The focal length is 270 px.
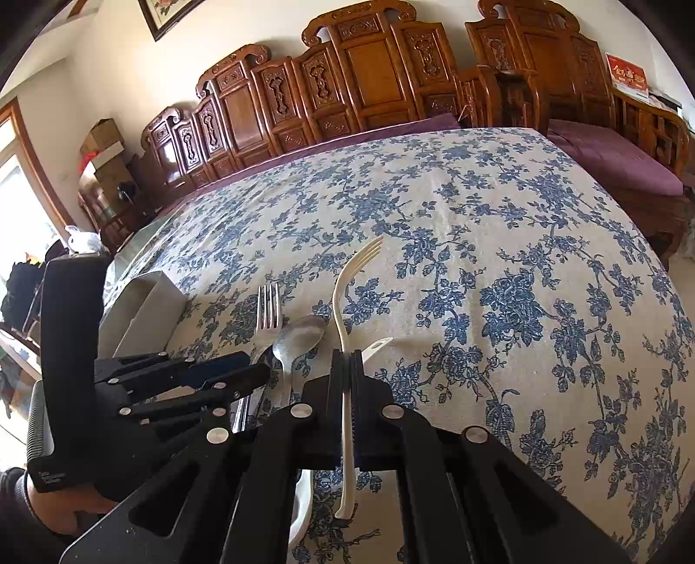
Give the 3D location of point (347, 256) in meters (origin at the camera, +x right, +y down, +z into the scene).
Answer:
(0.001, -0.036, 0.259)

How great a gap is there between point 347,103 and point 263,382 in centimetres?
119.7

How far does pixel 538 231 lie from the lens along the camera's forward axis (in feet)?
0.658

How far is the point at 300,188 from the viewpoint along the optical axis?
16.97 inches

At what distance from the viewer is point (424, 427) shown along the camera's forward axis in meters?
0.070

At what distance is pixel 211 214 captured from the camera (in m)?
0.516

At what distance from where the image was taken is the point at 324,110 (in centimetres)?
101.0

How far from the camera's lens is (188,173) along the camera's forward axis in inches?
54.91

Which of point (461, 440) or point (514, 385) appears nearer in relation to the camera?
point (461, 440)

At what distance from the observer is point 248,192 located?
0.523m

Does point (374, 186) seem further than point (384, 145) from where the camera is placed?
No

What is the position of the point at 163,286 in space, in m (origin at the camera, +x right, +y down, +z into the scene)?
(-0.217, -0.007, 0.265)

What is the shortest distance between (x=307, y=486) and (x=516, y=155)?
47.1 cm

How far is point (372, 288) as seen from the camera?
22.0 centimetres

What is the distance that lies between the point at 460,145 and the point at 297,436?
47.4 centimetres

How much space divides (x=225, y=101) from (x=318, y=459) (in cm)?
160.8
